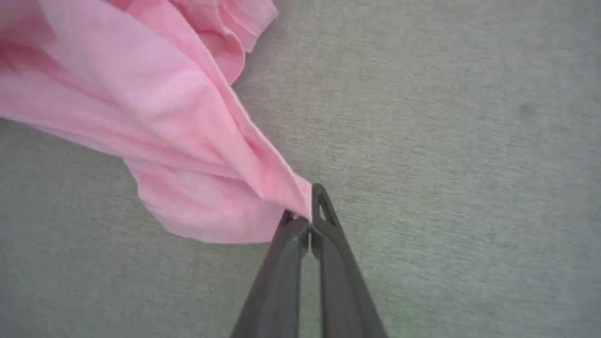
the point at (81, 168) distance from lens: 13.4 cm
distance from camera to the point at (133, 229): 12.6 cm
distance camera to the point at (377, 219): 11.6 cm
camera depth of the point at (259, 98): 13.1 cm
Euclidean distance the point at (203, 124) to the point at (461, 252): 14.0 cm
